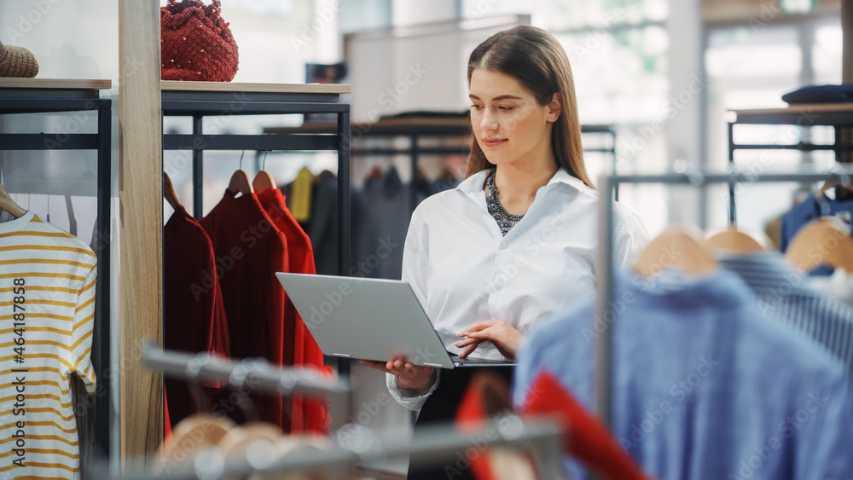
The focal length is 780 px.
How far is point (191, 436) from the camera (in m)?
0.762
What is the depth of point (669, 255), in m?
0.920
